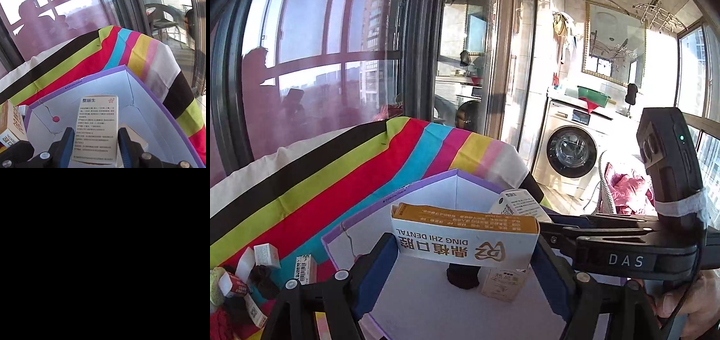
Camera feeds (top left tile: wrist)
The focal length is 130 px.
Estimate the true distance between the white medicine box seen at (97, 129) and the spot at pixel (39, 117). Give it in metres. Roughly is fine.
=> 0.23m.
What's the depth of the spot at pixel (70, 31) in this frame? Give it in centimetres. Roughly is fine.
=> 57cm.
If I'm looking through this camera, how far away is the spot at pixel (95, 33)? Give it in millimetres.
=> 441mm.
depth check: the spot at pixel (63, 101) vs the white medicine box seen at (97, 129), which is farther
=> The spot at pixel (63, 101).
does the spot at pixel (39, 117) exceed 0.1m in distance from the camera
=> Yes.
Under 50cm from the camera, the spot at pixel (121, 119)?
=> Yes.
